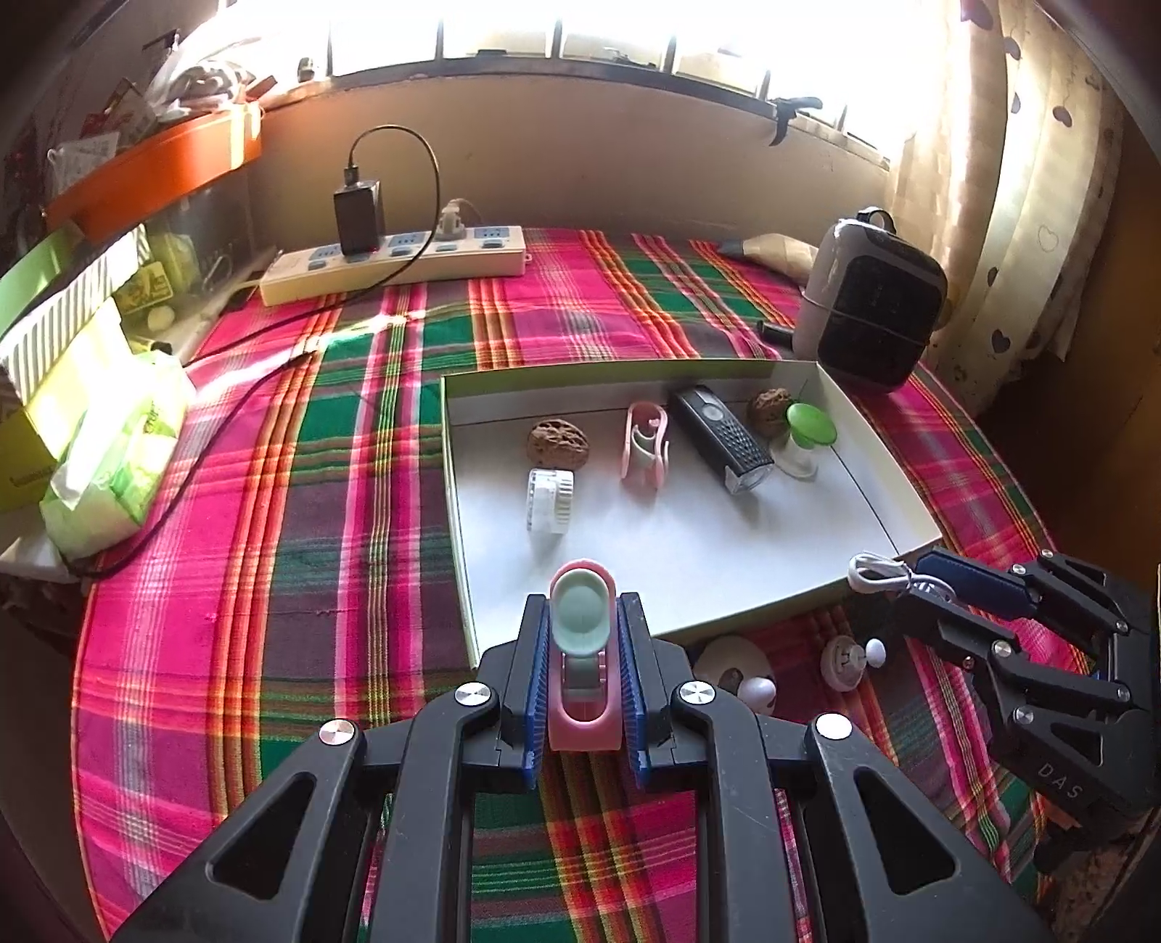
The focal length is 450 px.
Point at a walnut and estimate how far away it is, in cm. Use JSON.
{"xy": [557, 443], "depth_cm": 20.4}
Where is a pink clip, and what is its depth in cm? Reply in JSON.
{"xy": [583, 697], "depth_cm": 9.9}
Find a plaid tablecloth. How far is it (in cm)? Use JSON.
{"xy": [305, 508], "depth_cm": 19.4}
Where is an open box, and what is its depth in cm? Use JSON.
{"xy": [465, 581], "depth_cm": 15.2}
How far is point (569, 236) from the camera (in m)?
0.44
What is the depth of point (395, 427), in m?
0.23
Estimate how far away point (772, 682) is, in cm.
14.2
